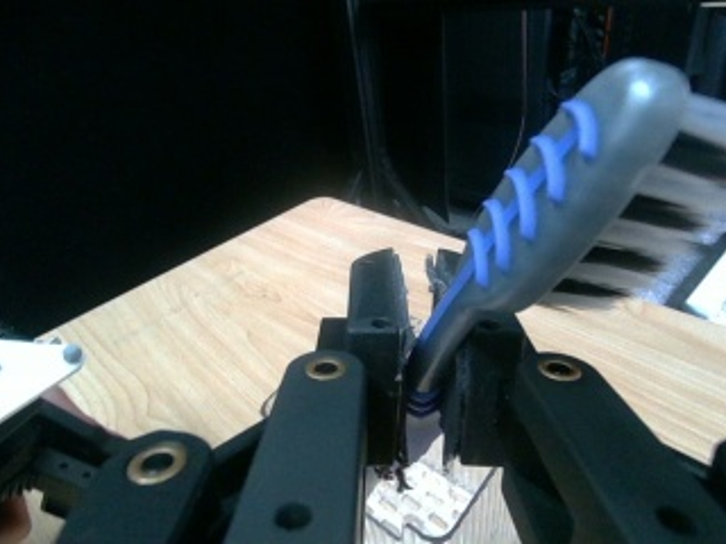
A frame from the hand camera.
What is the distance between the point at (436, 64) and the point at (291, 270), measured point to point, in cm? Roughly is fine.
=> 102
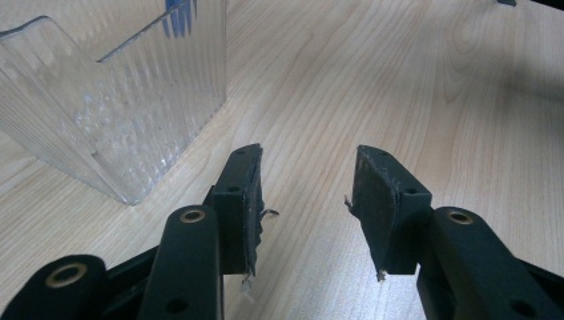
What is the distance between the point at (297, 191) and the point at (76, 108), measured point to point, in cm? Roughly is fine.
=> 11
